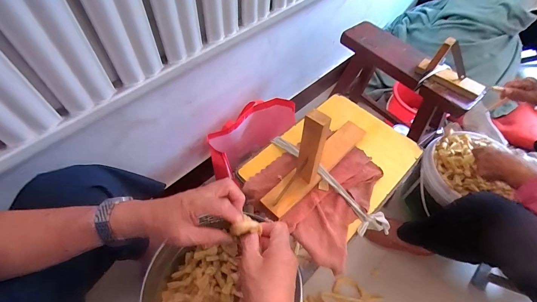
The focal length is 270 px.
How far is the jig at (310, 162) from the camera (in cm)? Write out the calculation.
Endpoints: (350, 121), (266, 208)
Actual size ≈ 19.9 cm
Size in pixels = √((350 - 266)² + (208 - 121)²) = 121 px
Distance from the camera = focal length · actual size / size in pixels = 270 · 19.9 / 121 = 44.4 cm
